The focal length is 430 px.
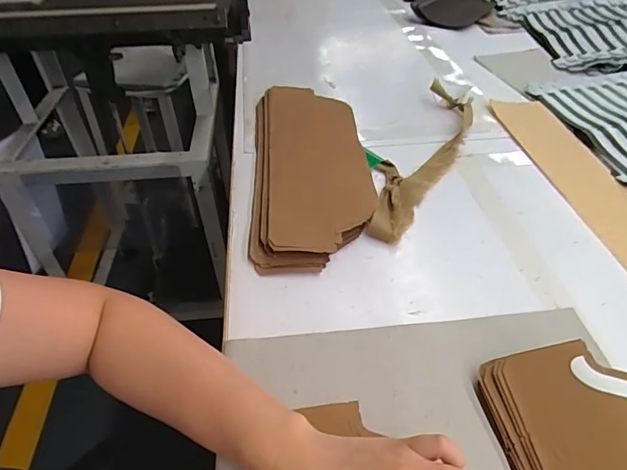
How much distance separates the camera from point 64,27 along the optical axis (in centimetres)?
75.3

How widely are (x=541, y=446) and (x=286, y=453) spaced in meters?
0.199

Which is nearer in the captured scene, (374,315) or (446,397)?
(446,397)

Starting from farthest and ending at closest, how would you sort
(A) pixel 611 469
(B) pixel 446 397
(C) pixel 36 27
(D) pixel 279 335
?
(C) pixel 36 27, (D) pixel 279 335, (B) pixel 446 397, (A) pixel 611 469

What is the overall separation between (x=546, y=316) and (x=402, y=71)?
0.712 metres

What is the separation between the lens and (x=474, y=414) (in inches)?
14.78

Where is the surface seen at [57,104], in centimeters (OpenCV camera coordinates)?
(-61.4, -31.3, 104.6)

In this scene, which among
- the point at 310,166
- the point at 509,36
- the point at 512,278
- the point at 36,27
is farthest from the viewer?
the point at 509,36

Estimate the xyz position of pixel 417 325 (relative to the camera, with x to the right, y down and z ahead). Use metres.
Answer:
(0.107, 0.093, 0.443)

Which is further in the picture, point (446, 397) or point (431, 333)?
point (431, 333)

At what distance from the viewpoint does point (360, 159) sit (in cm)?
63.9

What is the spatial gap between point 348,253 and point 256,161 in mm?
220

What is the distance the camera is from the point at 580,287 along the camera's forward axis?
47.2 centimetres

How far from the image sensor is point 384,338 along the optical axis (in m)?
0.432

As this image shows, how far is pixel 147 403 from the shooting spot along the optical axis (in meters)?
0.359

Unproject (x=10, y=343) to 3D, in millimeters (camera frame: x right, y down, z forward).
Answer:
(-209, 75, 303)

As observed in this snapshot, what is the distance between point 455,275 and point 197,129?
714 mm

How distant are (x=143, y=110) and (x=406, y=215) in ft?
4.282

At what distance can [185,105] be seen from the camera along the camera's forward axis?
1350mm

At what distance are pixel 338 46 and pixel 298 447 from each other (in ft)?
2.832

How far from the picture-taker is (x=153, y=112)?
187.8cm

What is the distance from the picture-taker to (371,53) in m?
0.959

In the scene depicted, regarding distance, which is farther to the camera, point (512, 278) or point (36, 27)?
point (36, 27)
